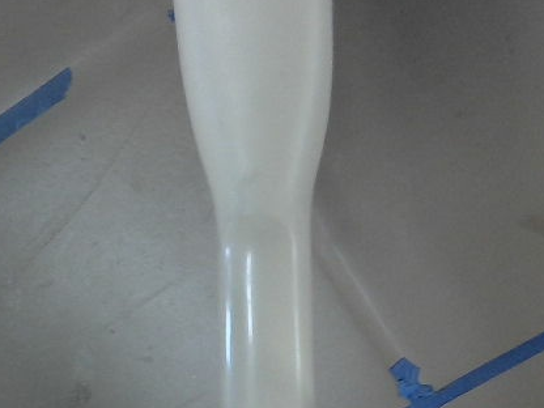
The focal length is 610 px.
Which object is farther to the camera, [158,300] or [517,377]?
[517,377]

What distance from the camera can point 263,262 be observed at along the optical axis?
0.140 m

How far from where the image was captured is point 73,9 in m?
0.269

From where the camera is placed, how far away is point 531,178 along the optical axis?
0.310 m

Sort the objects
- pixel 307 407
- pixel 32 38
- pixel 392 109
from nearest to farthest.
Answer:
pixel 307 407 < pixel 32 38 < pixel 392 109

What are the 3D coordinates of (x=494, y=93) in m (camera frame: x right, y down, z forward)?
(0.104, -0.051, 0.298)

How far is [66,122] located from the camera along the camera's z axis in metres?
0.280

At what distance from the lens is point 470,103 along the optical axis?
29.8 centimetres

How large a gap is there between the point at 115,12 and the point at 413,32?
13.4cm

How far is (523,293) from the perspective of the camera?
324 millimetres

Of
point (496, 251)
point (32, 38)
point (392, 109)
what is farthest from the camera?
point (496, 251)

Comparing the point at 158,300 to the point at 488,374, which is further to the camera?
the point at 488,374

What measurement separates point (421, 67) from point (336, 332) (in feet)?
0.450

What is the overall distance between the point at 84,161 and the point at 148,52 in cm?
5.9

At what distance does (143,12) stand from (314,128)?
0.519 feet

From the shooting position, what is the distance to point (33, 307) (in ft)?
0.981

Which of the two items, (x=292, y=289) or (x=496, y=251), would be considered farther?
(x=496, y=251)

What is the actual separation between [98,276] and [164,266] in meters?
0.033

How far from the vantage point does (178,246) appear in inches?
11.78

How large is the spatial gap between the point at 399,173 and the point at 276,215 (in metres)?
0.173

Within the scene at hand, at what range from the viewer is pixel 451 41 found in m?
0.290

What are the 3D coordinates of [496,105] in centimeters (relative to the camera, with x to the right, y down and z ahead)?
(10.5, -4.6, 30.0)

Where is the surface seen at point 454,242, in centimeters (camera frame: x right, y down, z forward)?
(9.1, 2.0, 31.4)
